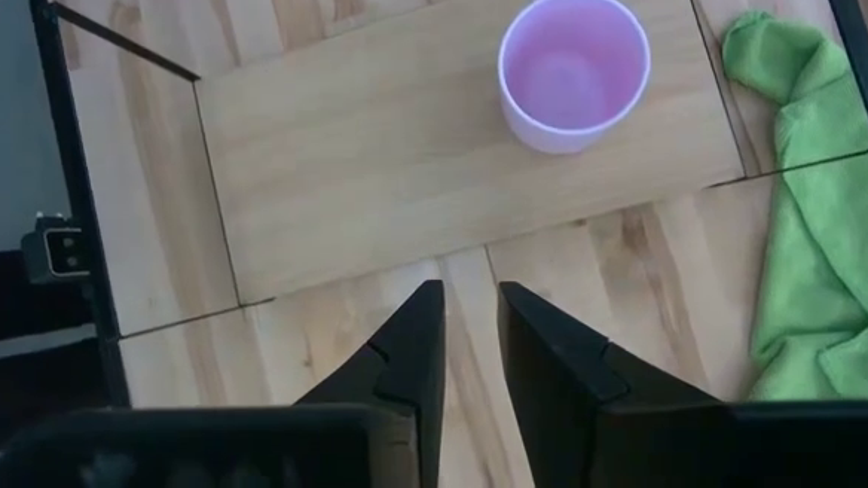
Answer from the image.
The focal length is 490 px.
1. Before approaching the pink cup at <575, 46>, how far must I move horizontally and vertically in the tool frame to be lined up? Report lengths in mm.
87 mm right / 50 mm up
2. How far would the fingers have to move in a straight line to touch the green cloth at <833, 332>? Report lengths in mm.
397 mm
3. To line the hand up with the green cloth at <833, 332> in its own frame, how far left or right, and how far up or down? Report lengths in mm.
293 mm right / 154 mm down
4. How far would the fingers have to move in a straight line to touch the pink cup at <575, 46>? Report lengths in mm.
280 mm
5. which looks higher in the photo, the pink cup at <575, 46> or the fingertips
the pink cup at <575, 46>
